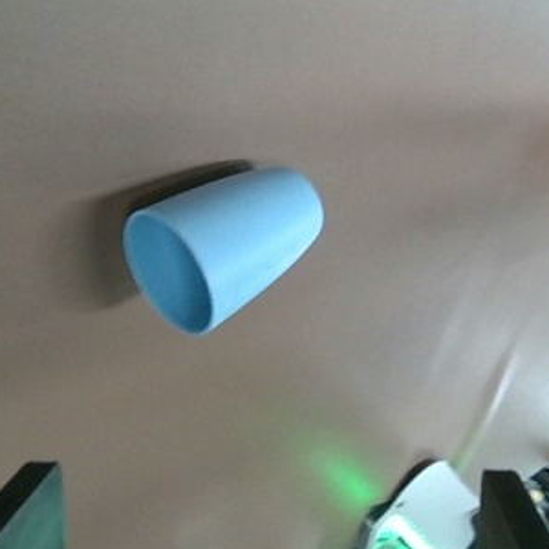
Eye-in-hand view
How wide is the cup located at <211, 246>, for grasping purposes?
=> Best guess: 69 mm.
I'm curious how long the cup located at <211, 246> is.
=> 125 mm, roughly.
